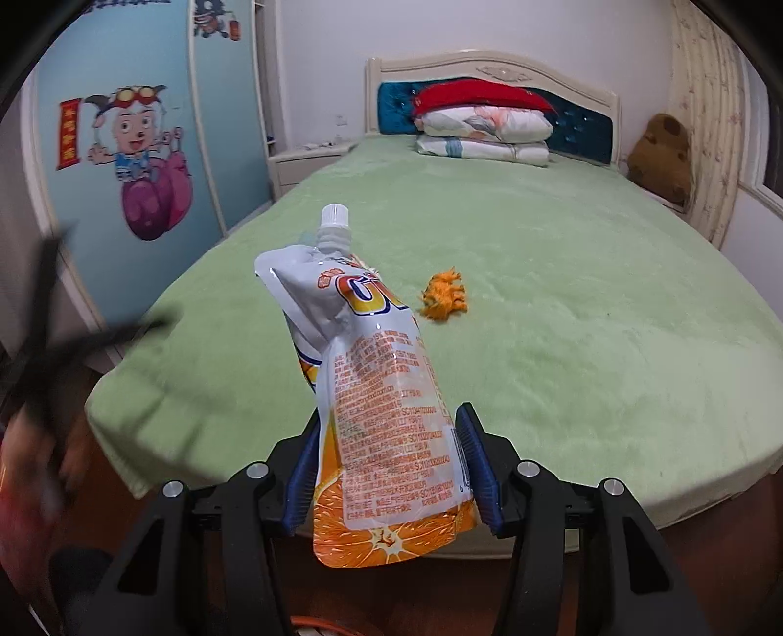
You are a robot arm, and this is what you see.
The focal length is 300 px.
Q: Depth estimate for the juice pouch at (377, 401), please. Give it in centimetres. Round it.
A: Close to 9 centimetres.
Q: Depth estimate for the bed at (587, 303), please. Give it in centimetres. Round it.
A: Close to 36 centimetres.
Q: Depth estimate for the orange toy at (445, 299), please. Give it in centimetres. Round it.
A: Close to 33 centimetres.
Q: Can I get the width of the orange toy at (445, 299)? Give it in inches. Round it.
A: The orange toy at (445, 299): about 2 inches.
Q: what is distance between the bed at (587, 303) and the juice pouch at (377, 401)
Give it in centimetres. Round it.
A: The distance is about 39 centimetres.
